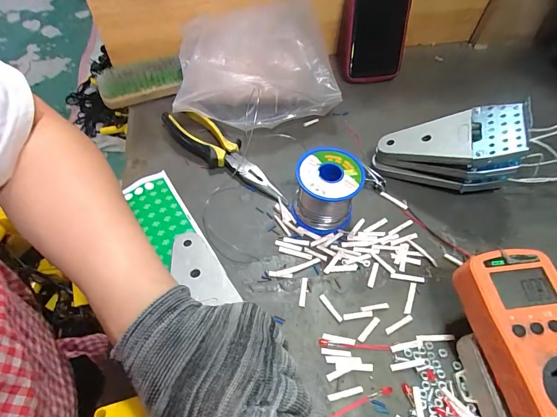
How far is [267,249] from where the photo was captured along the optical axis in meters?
0.355

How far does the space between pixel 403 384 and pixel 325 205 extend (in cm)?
16.9

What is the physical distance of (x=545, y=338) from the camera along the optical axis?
0.241 m

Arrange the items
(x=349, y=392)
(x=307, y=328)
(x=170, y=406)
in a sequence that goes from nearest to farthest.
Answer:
(x=170, y=406)
(x=349, y=392)
(x=307, y=328)

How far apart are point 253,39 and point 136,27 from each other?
16.7cm

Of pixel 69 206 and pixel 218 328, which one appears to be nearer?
pixel 218 328

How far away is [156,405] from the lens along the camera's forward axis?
191mm

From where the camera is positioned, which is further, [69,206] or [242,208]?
[242,208]

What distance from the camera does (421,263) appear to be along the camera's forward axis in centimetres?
35.2

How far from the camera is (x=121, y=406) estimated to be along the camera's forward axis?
0.224m

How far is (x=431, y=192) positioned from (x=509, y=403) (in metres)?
0.234

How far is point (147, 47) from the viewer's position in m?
0.487

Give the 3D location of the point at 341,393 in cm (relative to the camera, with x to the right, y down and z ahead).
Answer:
(5.2, 15.3, 27.8)

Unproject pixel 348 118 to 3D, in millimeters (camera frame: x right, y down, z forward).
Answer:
(94, -121, 484)

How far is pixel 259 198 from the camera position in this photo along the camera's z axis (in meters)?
0.395

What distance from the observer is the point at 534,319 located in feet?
0.815

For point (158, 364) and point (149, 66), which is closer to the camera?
point (158, 364)

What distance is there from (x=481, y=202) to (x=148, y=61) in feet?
1.525

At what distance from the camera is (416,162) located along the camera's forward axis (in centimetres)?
38.9

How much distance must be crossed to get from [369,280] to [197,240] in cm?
17.6

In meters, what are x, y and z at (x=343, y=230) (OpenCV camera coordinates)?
(0.069, 0.024, 0.371)

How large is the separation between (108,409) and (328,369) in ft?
0.562

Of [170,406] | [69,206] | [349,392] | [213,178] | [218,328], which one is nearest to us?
[170,406]
